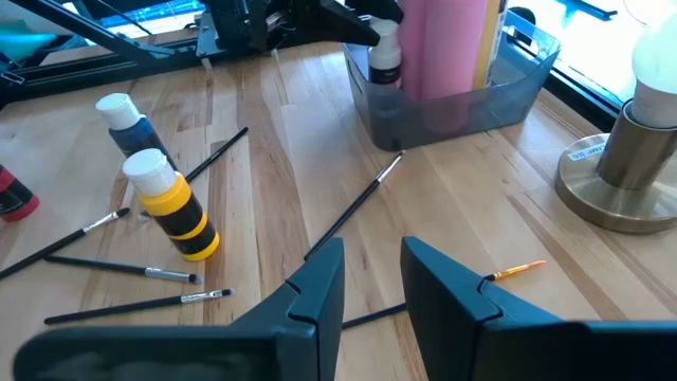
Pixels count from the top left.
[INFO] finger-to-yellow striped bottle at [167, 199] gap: 187 mm.
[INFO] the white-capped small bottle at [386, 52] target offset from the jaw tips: Right by 29 mm, up by 65 mm, forward by 263 mm.
